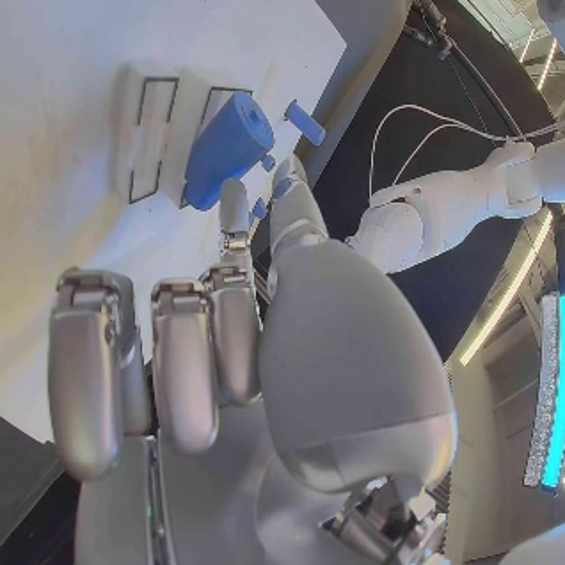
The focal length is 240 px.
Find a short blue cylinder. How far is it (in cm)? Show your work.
Position in the image: (237, 135)
Opposite edges: (202, 133), (244, 174)
Size in the image = √((244 - 202)² + (174 - 133)²) = 59 px
Actual size ≈ 3.0 cm
Depth = focal length × actual size / size in the image = 240 × 3.0 / 59 = 12.2 cm
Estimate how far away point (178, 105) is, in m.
0.102
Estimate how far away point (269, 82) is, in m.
0.177
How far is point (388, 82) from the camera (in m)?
0.606
